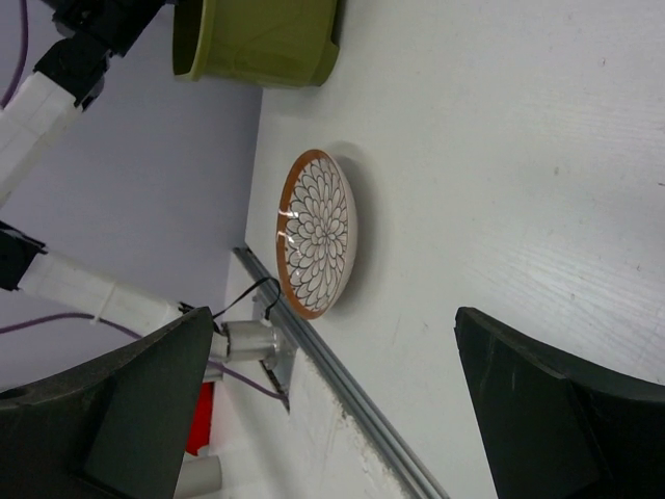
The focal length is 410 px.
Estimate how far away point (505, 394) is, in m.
0.105
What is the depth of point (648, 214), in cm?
20.7
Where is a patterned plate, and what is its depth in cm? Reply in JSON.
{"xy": [317, 226], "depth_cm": 52.4}
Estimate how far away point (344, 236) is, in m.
0.464
